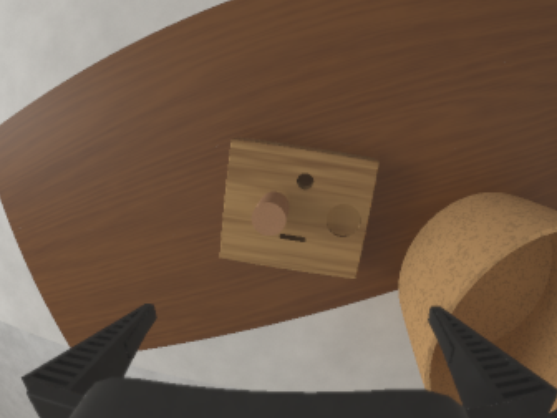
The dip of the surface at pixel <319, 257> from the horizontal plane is 0°.
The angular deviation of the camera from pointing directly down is 16°.
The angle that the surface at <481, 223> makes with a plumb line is 2°.
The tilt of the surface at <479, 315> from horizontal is 0°.
